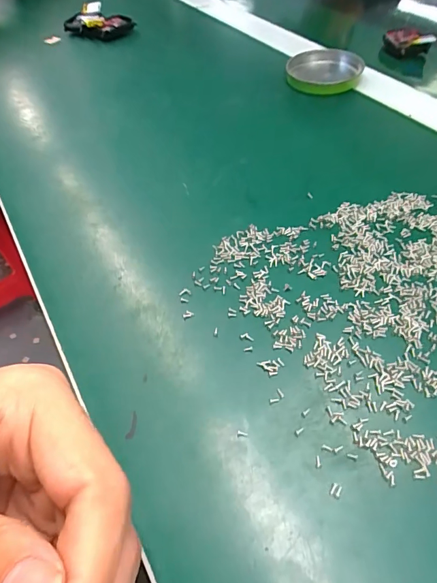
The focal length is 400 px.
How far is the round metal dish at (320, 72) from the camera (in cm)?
35.9
